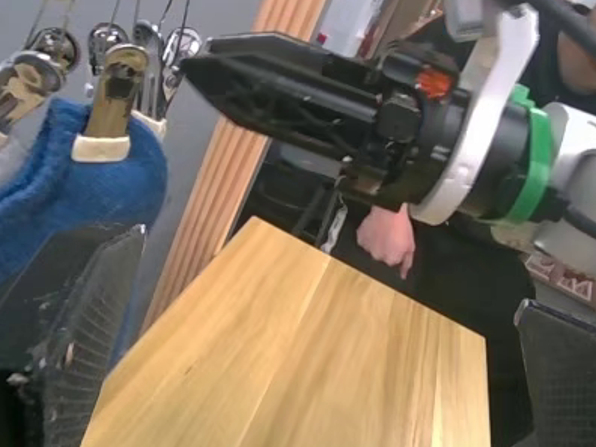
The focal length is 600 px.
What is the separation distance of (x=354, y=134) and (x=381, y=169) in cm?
1.6

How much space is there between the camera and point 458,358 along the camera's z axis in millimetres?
529

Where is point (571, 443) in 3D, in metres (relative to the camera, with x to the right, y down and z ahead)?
(0.038, 0.031, 0.082)

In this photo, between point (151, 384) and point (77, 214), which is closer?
point (77, 214)

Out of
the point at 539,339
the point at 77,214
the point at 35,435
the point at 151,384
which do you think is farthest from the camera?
the point at 151,384

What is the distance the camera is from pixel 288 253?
61.6 cm

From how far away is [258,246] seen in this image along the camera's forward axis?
2.025ft

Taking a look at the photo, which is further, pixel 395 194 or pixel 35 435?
pixel 395 194

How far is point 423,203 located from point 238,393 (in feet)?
0.85

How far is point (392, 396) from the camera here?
46.7 centimetres

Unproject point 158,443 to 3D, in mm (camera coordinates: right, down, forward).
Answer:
(-90, 141, 375)

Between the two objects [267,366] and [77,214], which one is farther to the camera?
[267,366]

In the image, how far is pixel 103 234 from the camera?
3.31 inches

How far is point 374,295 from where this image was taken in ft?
1.91

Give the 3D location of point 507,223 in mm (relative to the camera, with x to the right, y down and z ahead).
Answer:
(80, 0, 228)

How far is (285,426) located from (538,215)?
0.26 m

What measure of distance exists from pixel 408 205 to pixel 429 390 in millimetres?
299

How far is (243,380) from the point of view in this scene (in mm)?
441

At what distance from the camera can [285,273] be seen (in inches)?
22.93

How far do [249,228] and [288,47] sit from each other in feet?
1.44

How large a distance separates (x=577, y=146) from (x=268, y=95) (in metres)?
0.12

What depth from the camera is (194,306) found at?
1.649 ft

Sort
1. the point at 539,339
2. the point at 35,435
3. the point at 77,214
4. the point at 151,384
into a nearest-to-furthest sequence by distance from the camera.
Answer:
1. the point at 35,435
2. the point at 539,339
3. the point at 77,214
4. the point at 151,384
